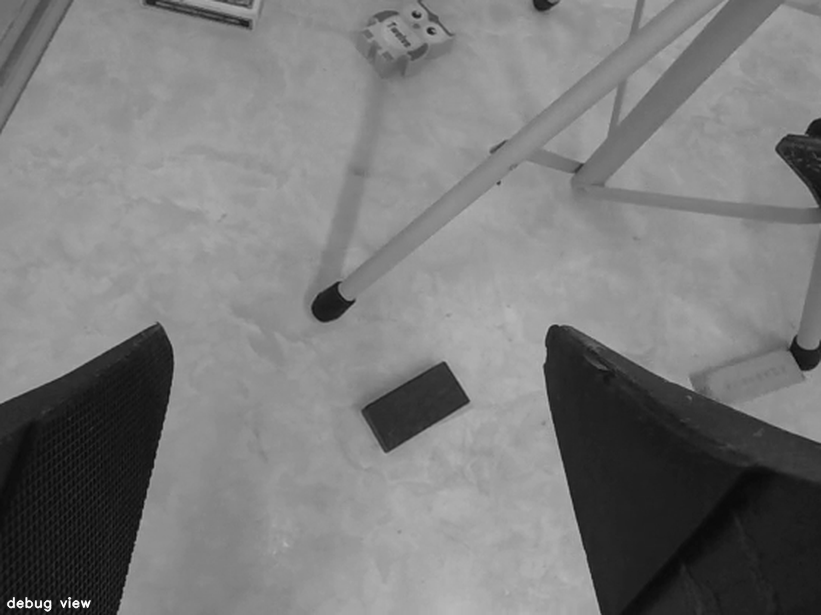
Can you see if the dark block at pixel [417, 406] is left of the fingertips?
No
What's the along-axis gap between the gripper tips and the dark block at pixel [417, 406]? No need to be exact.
101mm
